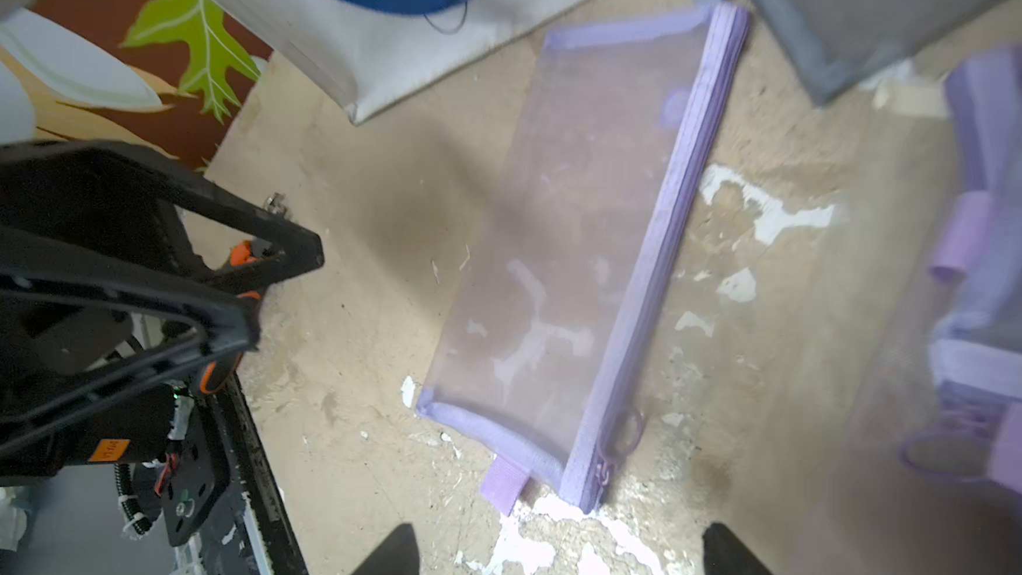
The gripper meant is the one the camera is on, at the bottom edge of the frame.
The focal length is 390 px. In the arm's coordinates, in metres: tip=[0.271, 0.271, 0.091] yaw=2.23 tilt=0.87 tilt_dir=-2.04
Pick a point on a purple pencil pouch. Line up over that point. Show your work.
Purple pencil pouch: pixel (574, 250)
Spot straight below the gripper: (646, 509)
Gap right in the image ≈ -0.032 m
Gap up in the image ≈ 0.116 m
Image right, in the arm's axes = (cos(yaw), sin(yaw)) = (cos(2.23), sin(2.23)) = (-0.612, 0.790)
Image up, in the arm's axes = (-sin(yaw), cos(yaw)) = (-0.790, -0.612)
Move = gap right · image right + gap up · image up = -0.032 · (-0.612, 0.790) + 0.116 · (-0.790, -0.612) = (-0.072, -0.096) m
New position = tip + move = (0.271, 0.271) + (-0.072, -0.096) = (0.199, 0.175) m
Distance to move = √((-0.072)² + (-0.096)²) = 0.120 m
Already lined up (within 0.02 m)? 0.120 ≥ 0.02, so no
